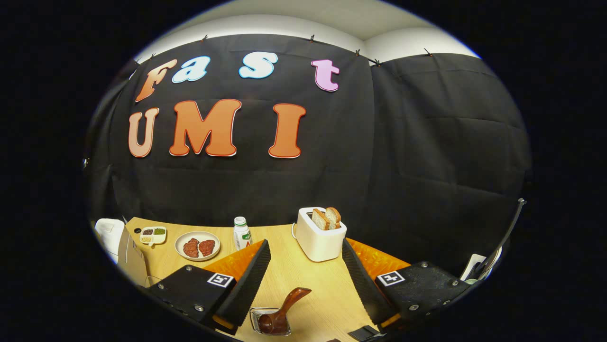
Say whether the surface at (x=182, y=156) is located less than 100 cm from the camera that shot this.
yes
Which one is more distant from the lens: the surface at (x=243, y=178) or the surface at (x=205, y=252)?
the surface at (x=243, y=178)
The surface at (x=226, y=128) is it farther from camera than the surface at (x=326, y=111)?
no
Work out how far the surface at (x=334, y=79) is from the camera's viewpoint. Answer in cm. A rough figure will do.
80 cm
